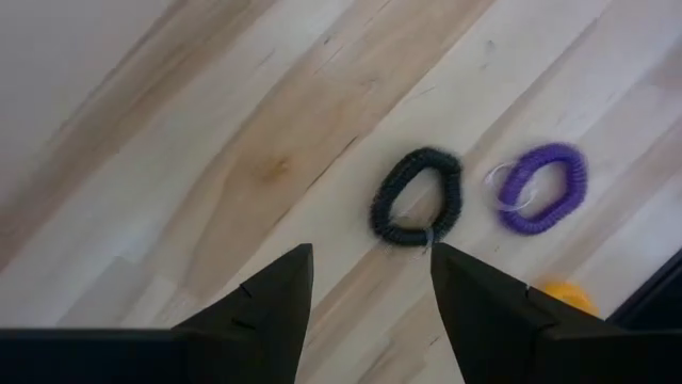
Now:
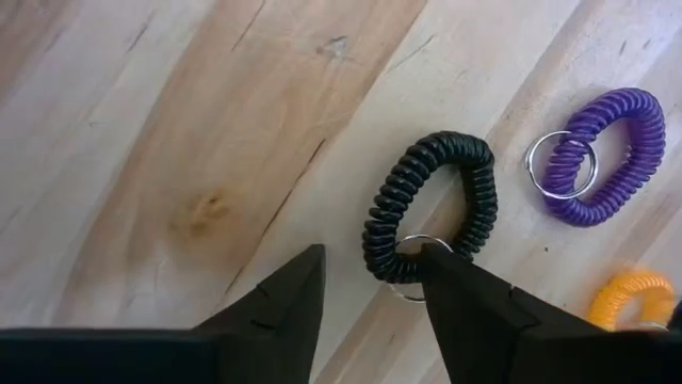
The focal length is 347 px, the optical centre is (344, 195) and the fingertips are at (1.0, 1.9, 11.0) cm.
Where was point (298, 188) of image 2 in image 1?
[334, 165]
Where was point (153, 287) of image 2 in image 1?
[231, 211]
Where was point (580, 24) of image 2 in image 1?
[536, 93]
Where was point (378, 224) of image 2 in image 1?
[381, 201]
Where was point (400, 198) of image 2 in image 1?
[396, 186]
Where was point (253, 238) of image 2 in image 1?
[298, 192]
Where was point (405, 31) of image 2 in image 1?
[416, 81]
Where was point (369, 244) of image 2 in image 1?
[372, 211]
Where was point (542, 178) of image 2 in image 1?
[497, 194]
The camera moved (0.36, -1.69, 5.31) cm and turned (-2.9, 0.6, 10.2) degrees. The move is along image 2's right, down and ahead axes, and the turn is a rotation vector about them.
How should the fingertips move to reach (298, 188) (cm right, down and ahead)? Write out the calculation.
In image 1: (334, 165)
Lens distortion: small
Corrected for the turn = (334, 165) rotated by (2.9, -0.6, -10.2) degrees = (324, 150)
Parallax in y = 150 − 188 = -38 px
Pixels from centre = 150 − 195 = -45 px
Depth = (focal length × move down − pixels from centre × move ahead) / parallax = (347 × (-1.69) − (-45) × 5.31) / (-38) = (-586.43 − (-238.95)) / (-38) = -347.48 / (-38) = 9.1 cm
Right of the camera = (x − centre x) × depth / focal length = (298 − 344) × 9.1 / 347 = -1.2 cm
Down from the camera = (y − centre y) × depth / focal length = (188 − 195) × 9.1 / 347 = -0.2 cm
Offset = (right, down, depth) − fingertips = (-1.2, -0.2, 9.1) − (1.0, 1.9, 11.0) = (-2.2, -2.1, -1.9) cm
Would closing now pinch that exact spot? no
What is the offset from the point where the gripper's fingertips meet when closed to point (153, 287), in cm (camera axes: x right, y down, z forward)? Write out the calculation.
In image 1: (231, 211)
Lens distortion: small
Corrected for the turn = (231, 211) rotated by (2.9, -0.6, -10.2) degrees = (230, 214)
Parallax in x = 230 − 153 = 77 px
Pixels from centre = 230 − 344 = -114 px
Depth = (focal length × move right − pixels from centre × move ahead) / parallax = (347 × 0.36 − (-114) × 5.31) / 77 = (124.92 − (-605.34)) / 77 = 730.26 / 77 = 9.5 cm
Right of the camera = (x − centre x) × depth / focal length = (153 − 344) × 9.5 / 347 = -5.2 cm
Down from the camera = (y − centre y) × depth / focal length = (287 − 195) × 9.5 / 347 = 2.5 cm
Offset = (right, down, depth) − fingertips = (-5.2, 2.5, 9.5) − (1.0, 1.9, 11.0) = (-6.2, 0.6, -1.5) cm
Would closing now pinch that exact spot? no
